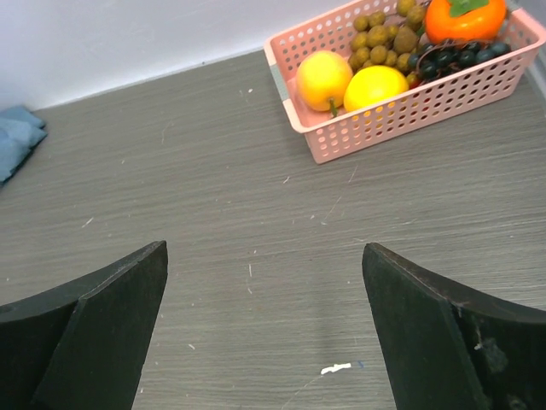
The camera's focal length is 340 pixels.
Is the separation between the basket @ (402, 115) and the camera under 70 cm? (yes/no) yes
Please report the distance between the lens and the surface at (350, 45). Answer in cm. Number only. 53.2
The basket @ (402, 115) is how far from the surface at (44, 202) in cm? Number only. 62.2
How far is the surface at (43, 393) away from the surface at (97, 371) in cm? Number only. 2.0
Which one's further back, the surface at (97, 371) or the surface at (322, 172)? surface at (322, 172)
Checking: how far is the surface at (175, 368) from my camera right now in cm? Number only. 39.3
distance from camera to the surface at (44, 202) in cm? Number only. 61.3
Now find how far the surface at (175, 368) is from the surface at (359, 190). Answer in cm. Number only. 31.3
